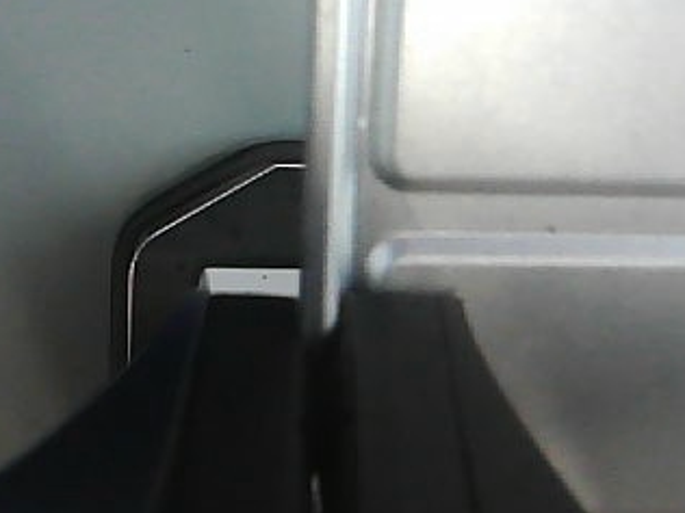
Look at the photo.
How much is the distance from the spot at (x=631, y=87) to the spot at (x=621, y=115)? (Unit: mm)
4 millimetres.

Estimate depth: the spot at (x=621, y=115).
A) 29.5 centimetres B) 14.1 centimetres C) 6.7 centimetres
B

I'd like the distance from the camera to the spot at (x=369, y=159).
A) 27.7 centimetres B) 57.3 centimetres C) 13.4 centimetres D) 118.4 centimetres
C

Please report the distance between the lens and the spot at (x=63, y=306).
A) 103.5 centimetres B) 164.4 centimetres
A

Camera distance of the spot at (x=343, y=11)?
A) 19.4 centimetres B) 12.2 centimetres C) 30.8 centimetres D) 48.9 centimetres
B

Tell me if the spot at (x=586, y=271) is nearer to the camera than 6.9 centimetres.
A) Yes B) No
B

